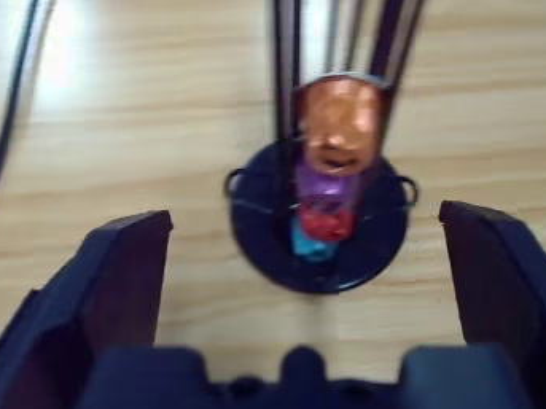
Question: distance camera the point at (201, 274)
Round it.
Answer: 28 cm

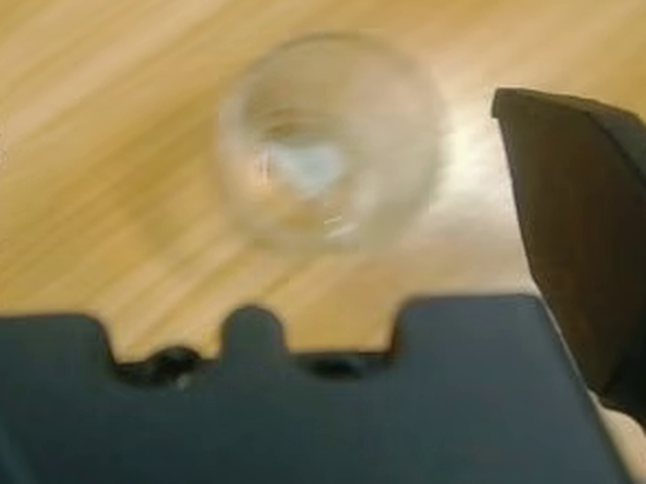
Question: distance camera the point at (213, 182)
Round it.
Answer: 28 cm

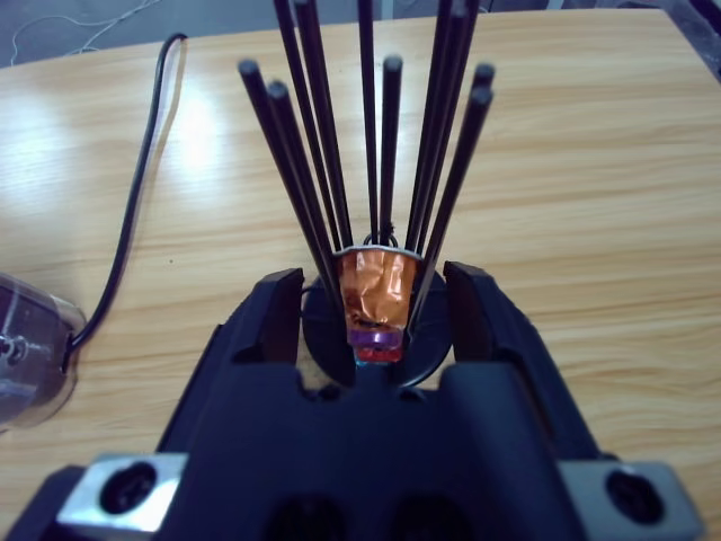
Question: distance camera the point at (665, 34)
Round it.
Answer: 37 cm

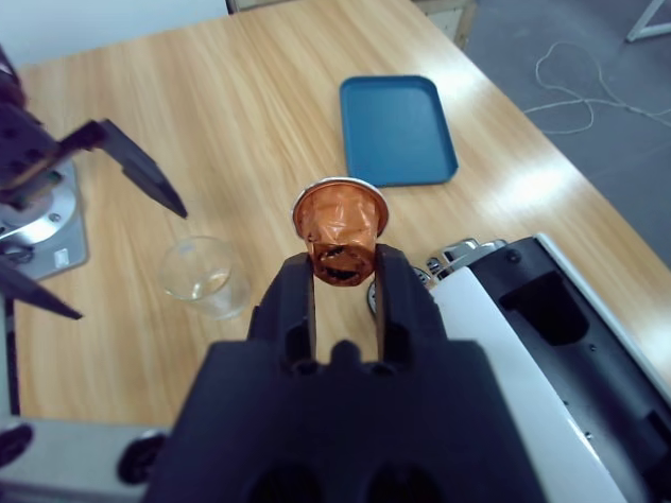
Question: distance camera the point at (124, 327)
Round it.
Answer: 38 cm

